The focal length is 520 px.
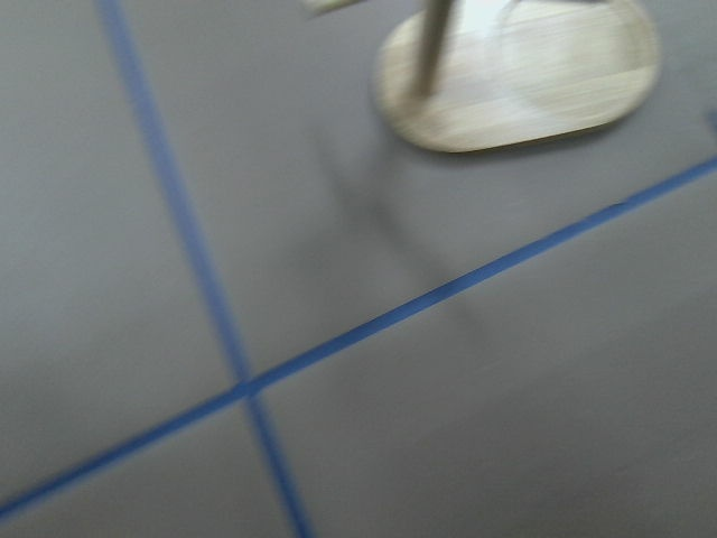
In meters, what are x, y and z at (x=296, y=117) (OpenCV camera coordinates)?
(-0.049, -0.122, 0.411)

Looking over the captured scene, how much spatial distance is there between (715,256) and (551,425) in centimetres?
17.5

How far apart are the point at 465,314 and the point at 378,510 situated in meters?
0.145

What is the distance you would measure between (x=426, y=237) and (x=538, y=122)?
12.3 centimetres

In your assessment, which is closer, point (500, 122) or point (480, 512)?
point (480, 512)

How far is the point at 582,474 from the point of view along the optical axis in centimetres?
34.6

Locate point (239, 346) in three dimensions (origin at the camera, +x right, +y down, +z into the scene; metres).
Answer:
(-0.085, 0.054, 0.370)

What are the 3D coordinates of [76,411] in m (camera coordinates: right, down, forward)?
(-0.196, 0.098, 0.362)

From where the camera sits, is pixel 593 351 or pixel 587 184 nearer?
pixel 593 351

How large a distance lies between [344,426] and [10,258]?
0.916 feet

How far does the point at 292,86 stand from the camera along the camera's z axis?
0.417 m

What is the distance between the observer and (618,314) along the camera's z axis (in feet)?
1.215

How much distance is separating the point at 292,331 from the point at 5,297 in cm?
21.6

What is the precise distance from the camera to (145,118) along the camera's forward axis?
41.4 centimetres

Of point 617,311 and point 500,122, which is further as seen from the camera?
point 500,122

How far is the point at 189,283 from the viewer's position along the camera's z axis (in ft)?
1.253

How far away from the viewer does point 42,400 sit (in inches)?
14.34

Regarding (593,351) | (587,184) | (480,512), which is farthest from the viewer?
(587,184)

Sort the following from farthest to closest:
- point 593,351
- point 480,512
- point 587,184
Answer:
1. point 587,184
2. point 593,351
3. point 480,512

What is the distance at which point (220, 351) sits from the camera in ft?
1.213

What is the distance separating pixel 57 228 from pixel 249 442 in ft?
0.715

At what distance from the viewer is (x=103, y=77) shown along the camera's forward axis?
42.3 cm

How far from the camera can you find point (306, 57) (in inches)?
16.65
